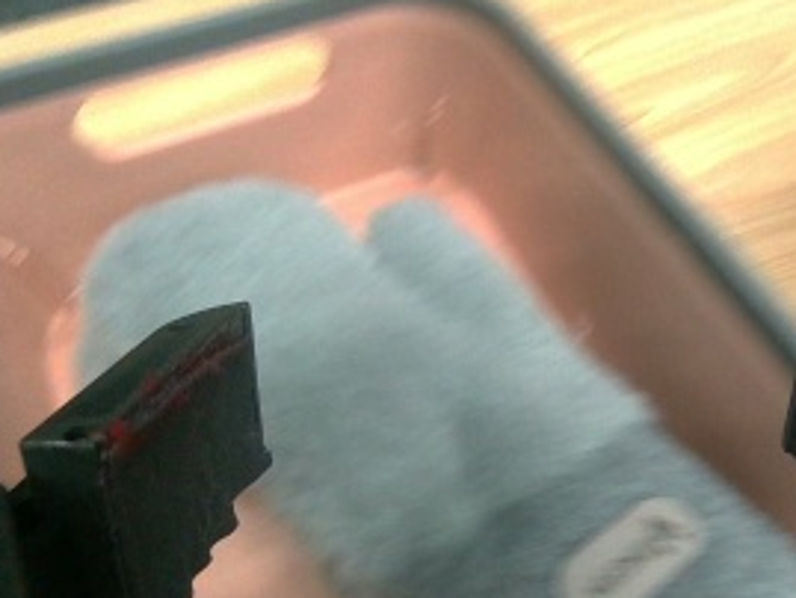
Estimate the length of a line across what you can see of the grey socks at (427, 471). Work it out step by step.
Actual size ≈ 8.8 cm
Opposite edges: (338, 578), (551, 324)
Size in pixels = sqrt((551 - 338)^2 + (578 - 324)^2) = 331 px
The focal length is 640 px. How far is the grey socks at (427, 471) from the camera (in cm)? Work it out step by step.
Distance from the camera = focal length * actual size / size in pixels = 640 * 8.8 / 331 = 17.0 cm
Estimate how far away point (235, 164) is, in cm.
23.5
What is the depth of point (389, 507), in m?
0.150
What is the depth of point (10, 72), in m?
0.182
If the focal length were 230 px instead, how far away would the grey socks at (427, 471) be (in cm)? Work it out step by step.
Distance from the camera = focal length * actual size / size in pixels = 230 * 8.8 / 331 = 6.1 cm
